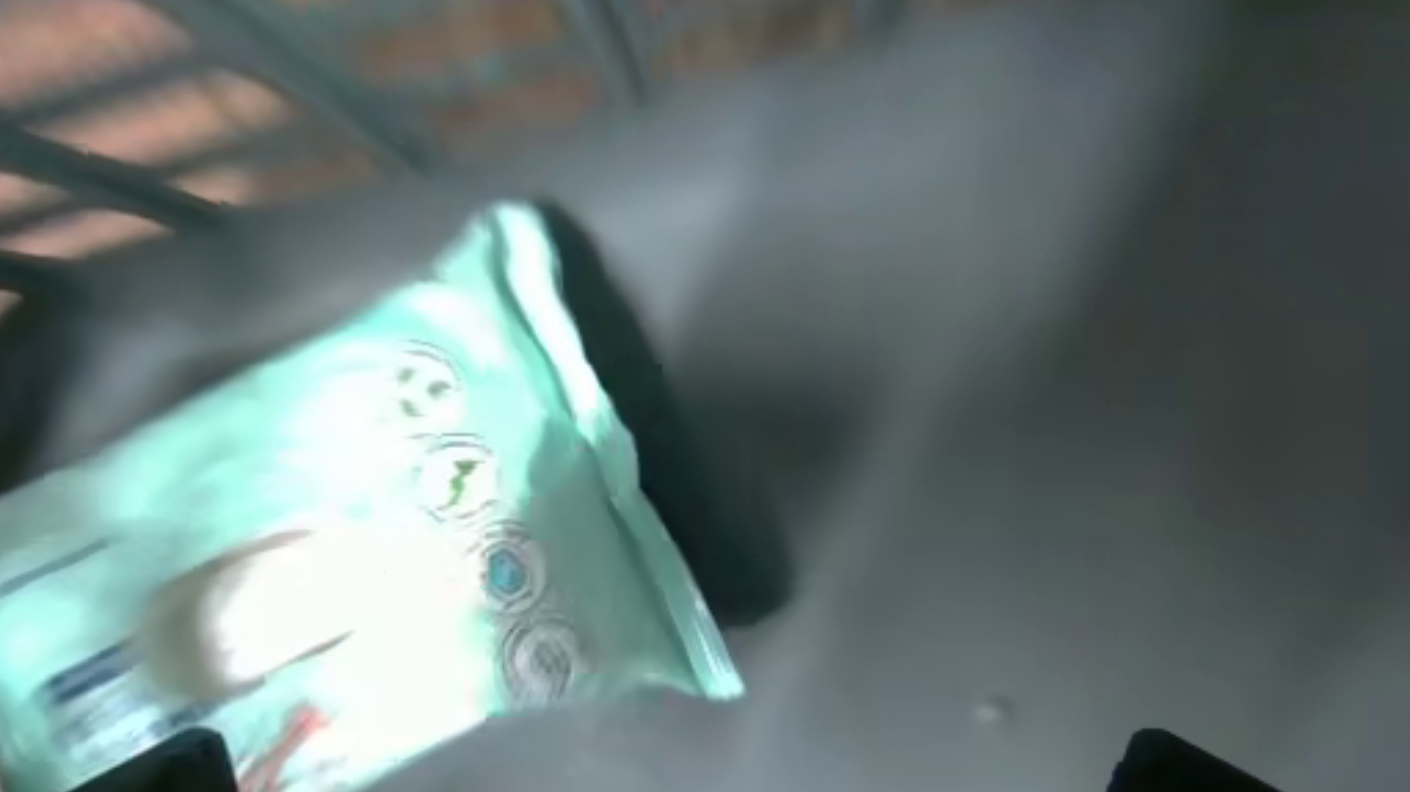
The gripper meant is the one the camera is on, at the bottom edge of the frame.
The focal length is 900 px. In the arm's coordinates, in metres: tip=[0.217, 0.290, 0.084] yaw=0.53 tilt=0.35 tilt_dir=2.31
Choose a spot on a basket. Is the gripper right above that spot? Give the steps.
Basket: pixel (1105, 382)
Spot straight below the gripper: (686, 646)
Gap right in the image ~ 0.068 m
Gap up in the image ~ 0.041 m
Image right, in the arm's axes = (cos(yaw), sin(yaw)) = (cos(0.53), sin(0.53)) = (0.863, 0.506)
Image up, in the arm's axes = (-sin(yaw), cos(yaw)) = (-0.506, 0.863)
Move = gap right * image right + gap up * image up = 0.068 * (0.863, 0.506) + 0.041 * (-0.506, 0.863) = (0.038, 0.070) m
Target = tip + move = (0.217, 0.290) + (0.038, 0.070) = (0.255, 0.360) m
Distance to move = sqrt(0.038**2 + 0.070**2) = 0.080 m
Lined up (within 0.02 m)? 0.080 >= 0.02, so no
